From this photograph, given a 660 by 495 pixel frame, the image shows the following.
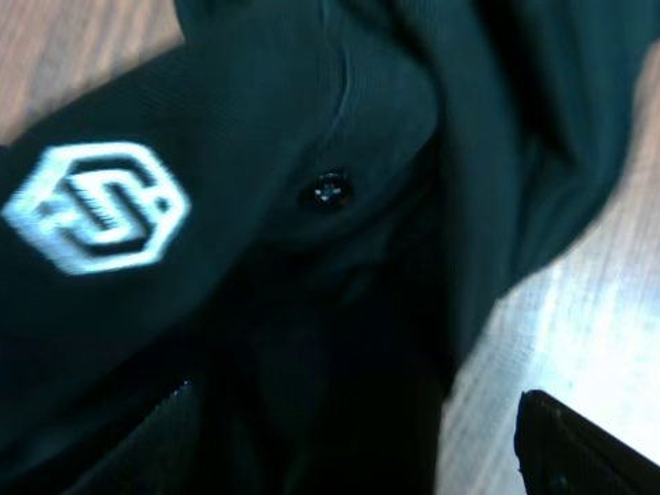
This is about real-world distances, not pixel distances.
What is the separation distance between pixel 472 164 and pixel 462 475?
115 mm

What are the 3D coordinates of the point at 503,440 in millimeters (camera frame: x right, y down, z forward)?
(66, 73, 163)

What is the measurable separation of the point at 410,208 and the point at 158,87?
90 millimetres

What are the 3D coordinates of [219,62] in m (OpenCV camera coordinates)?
(-0.023, -0.038, 0.094)

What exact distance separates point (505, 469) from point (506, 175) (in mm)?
109

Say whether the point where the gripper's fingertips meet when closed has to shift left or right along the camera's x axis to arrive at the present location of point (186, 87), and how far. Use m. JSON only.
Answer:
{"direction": "left", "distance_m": 0.034}

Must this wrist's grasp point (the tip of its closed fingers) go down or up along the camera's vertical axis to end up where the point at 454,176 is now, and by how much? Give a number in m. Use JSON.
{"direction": "up", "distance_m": 0.056}

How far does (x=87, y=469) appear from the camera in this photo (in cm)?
6.2

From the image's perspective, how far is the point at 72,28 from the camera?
181 mm

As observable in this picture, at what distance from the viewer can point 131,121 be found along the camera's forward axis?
0.088m

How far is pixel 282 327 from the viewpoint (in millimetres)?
161

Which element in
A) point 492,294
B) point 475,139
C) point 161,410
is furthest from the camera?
point 492,294

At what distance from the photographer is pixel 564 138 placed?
0.152 metres

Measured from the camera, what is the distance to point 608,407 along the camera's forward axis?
0.161 metres

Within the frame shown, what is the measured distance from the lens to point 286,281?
0.159m

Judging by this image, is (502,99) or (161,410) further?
(502,99)

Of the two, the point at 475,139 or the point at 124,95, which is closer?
the point at 124,95

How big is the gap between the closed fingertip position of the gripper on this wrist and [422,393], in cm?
7.4

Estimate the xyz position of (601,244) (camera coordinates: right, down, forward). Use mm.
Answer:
(105, -1, 164)

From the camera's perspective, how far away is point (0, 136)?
0.180 metres

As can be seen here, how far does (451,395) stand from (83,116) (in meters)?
0.145

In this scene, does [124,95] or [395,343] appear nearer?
[124,95]

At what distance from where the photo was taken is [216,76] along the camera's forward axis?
9.4 cm

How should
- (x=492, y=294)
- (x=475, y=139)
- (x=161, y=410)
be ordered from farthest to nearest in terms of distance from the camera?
(x=492, y=294), (x=475, y=139), (x=161, y=410)

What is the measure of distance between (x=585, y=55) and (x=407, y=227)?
0.083m

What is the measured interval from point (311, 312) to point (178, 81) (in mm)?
93

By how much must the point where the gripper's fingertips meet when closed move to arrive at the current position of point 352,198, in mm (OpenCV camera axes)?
(2, -49, 45)
